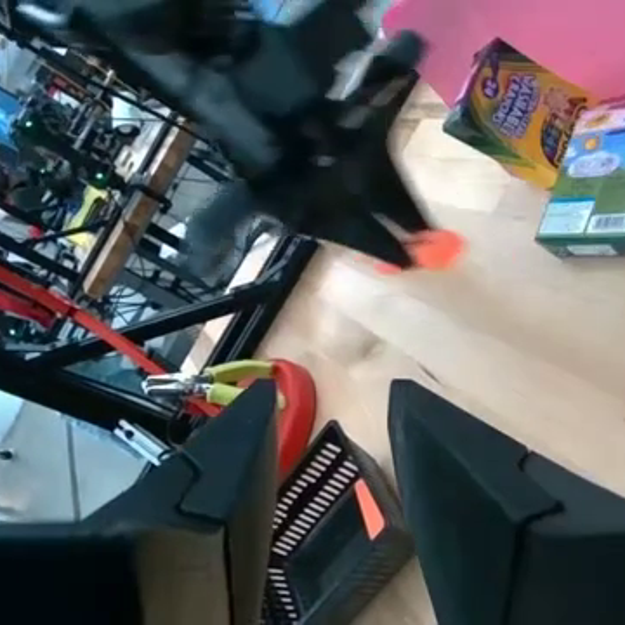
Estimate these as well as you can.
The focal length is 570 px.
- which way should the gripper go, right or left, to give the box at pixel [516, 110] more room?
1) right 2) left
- 2
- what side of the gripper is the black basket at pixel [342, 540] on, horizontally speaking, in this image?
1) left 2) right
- 2
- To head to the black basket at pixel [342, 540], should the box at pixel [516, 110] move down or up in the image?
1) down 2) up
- 1
